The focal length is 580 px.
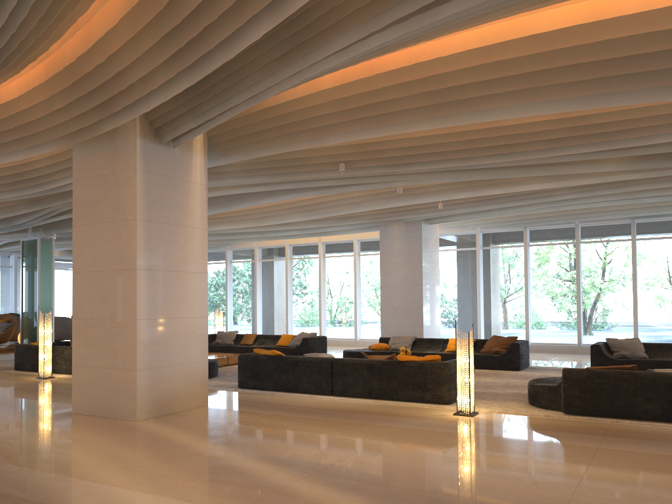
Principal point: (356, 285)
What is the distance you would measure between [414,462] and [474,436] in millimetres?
1223

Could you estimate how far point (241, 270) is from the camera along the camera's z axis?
2167 centimetres

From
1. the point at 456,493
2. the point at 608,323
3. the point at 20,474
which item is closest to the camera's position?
the point at 456,493

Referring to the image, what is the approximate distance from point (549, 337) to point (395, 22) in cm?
1326

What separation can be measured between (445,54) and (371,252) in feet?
43.3

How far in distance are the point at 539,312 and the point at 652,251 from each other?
129 inches

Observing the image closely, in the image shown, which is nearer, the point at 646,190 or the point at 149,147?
the point at 149,147

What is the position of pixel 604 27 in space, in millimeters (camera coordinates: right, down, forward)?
(2298, -2389, 5381)

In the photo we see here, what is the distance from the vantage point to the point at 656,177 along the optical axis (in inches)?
418

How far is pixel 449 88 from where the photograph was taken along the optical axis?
649 cm

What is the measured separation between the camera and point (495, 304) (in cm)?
1701

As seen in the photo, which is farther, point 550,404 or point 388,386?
point 388,386

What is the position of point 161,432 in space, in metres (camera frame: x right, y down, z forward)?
(-2.17, 1.65, 6.51)

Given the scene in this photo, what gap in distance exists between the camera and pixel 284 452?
18.3 ft

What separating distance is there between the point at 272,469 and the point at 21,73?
5.19 m

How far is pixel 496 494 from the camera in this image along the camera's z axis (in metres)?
4.30

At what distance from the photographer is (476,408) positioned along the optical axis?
7.69 metres

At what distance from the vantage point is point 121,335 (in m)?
7.32

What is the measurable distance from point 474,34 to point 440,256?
1233 centimetres

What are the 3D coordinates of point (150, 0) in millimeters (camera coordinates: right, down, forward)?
(-1731, -2397, 4900)

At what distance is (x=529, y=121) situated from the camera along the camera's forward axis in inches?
308

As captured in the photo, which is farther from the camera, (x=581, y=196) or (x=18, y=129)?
(x=581, y=196)

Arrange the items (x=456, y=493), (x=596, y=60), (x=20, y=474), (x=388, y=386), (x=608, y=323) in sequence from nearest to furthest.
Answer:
1. (x=456, y=493)
2. (x=20, y=474)
3. (x=596, y=60)
4. (x=388, y=386)
5. (x=608, y=323)
